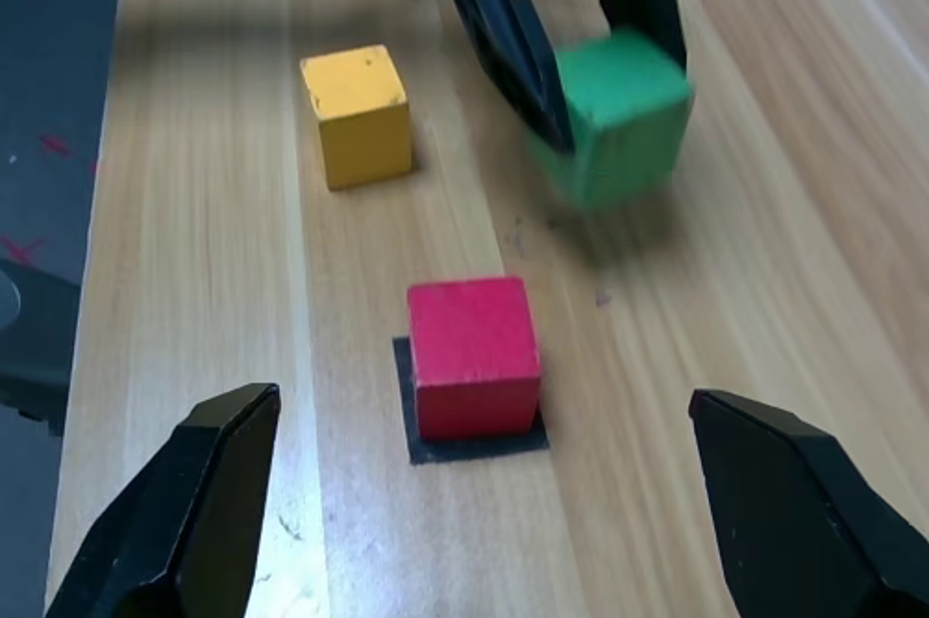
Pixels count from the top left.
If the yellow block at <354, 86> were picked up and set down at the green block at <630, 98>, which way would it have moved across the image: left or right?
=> right
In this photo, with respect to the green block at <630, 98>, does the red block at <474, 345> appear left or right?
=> left
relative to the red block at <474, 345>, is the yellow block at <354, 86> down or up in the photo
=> up
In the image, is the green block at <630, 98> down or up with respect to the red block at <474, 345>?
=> up
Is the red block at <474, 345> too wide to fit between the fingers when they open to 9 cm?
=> no
